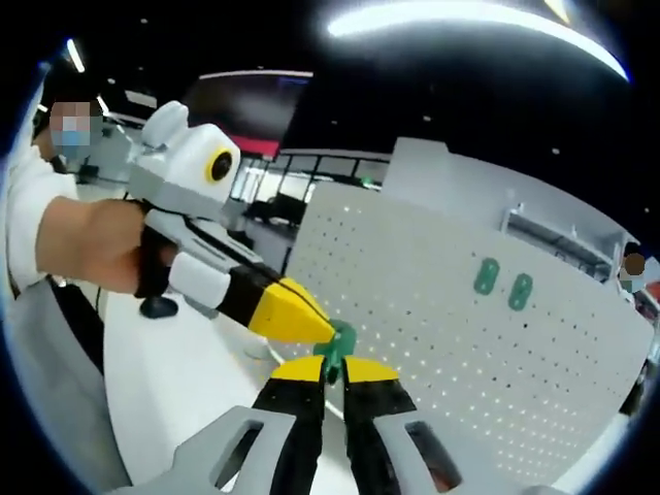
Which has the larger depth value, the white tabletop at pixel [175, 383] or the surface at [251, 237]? the surface at [251, 237]
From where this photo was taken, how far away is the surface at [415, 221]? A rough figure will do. roughly 0.28 meters
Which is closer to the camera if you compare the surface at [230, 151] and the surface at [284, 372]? the surface at [284, 372]
